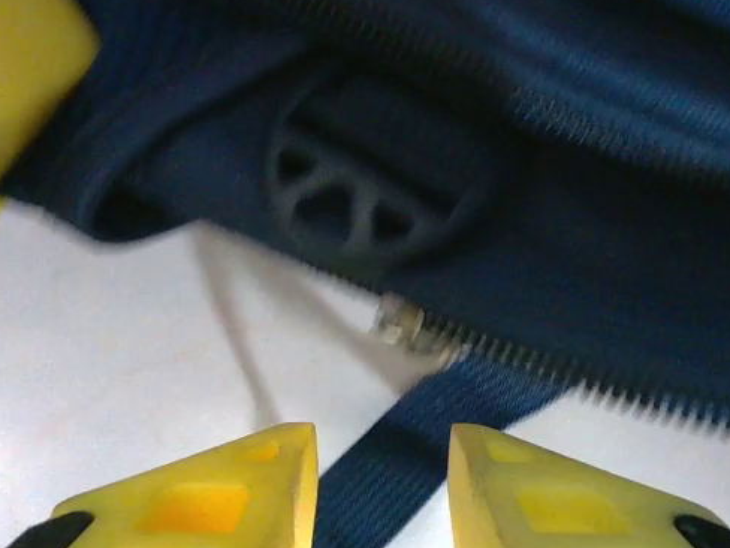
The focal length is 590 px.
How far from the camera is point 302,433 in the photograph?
0.087 metres

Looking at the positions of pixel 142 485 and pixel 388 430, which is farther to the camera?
pixel 388 430

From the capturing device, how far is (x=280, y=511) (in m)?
0.068

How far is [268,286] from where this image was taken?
7.27 inches

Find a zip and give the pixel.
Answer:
[646, 400]

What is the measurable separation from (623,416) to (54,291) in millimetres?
192

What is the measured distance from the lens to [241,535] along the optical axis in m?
0.062

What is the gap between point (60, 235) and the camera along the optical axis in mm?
214

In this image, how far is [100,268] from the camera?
207mm

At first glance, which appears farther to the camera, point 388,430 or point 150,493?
point 388,430

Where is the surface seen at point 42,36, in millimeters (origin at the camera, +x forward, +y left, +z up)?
(76, 42, 31)

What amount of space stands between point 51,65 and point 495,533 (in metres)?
0.078

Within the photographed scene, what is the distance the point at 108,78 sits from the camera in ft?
0.289

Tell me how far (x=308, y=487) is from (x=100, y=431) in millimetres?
144

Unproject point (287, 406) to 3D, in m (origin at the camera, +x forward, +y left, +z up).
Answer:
(0.184, 0.024, -0.041)

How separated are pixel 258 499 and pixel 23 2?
70mm

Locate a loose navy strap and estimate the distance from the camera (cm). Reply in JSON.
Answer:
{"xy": [379, 484], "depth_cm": 15.6}

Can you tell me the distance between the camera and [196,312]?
0.193m
